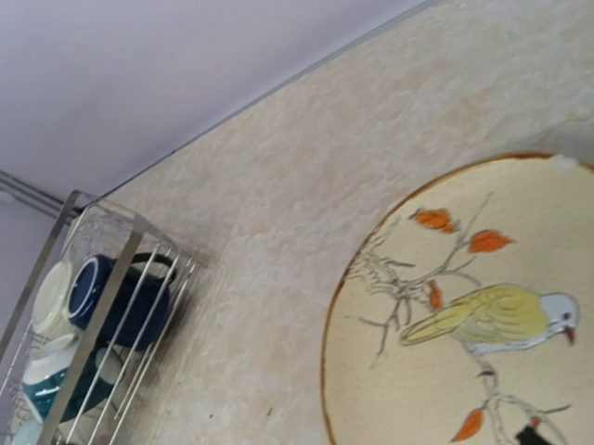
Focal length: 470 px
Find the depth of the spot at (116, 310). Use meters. Around 0.453 m.
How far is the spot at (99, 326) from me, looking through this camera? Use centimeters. Around 43.1 cm.
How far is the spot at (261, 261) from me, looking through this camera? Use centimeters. Around 47.3 cm.
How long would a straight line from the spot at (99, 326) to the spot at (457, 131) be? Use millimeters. Around 370 mm.
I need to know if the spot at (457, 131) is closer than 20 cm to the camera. No.
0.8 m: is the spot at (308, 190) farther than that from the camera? No.
